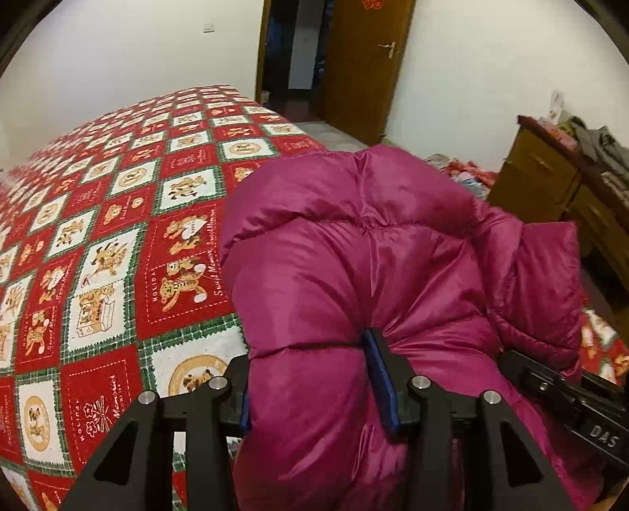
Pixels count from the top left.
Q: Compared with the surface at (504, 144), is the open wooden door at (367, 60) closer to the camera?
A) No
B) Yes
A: A)
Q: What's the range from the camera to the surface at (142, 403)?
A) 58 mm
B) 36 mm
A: A)
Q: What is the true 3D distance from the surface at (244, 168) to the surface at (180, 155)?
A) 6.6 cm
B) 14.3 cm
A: B)
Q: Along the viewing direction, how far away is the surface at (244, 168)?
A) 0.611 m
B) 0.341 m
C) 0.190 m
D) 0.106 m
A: B)
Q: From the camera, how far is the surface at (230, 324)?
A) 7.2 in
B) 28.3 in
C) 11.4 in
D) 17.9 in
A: A)
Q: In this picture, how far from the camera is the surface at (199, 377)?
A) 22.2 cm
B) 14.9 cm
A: B)
